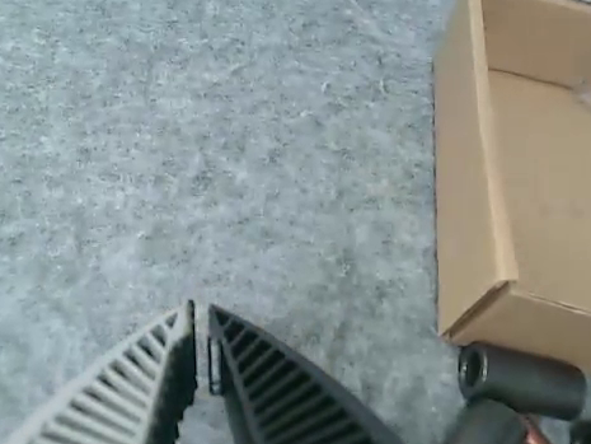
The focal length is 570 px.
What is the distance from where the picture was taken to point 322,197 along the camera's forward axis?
0.667 ft

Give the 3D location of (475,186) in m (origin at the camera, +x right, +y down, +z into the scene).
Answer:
(0.056, -0.011, 0.182)

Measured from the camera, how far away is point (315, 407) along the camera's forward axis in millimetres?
96

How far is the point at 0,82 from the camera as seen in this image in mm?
202

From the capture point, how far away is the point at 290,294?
0.587 ft

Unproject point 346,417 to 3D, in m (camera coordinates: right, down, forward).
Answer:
(0.008, 0.032, 0.093)

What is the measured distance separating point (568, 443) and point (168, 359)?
12.9 centimetres

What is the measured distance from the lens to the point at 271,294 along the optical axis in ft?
0.582

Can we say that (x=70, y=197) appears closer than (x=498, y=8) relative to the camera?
Yes

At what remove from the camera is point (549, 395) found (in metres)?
0.164

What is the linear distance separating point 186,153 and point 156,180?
0.015 meters

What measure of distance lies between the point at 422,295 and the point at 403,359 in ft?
0.081

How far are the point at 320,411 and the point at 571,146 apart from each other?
0.684 ft

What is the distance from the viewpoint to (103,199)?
0.186 meters

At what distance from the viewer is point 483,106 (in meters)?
0.196

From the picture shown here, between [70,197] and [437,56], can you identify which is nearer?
[70,197]
